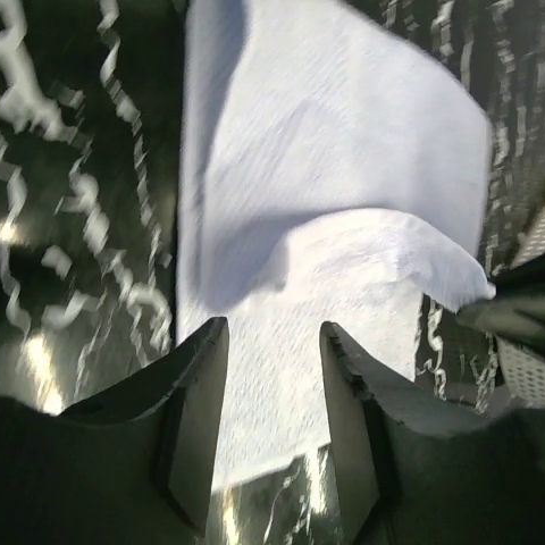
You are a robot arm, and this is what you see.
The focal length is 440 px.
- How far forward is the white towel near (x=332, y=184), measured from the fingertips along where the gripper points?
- 13.9 centimetres
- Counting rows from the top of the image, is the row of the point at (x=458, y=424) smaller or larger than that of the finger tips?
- larger
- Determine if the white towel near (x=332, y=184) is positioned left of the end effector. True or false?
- false
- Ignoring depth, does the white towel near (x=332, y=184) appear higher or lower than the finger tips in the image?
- higher
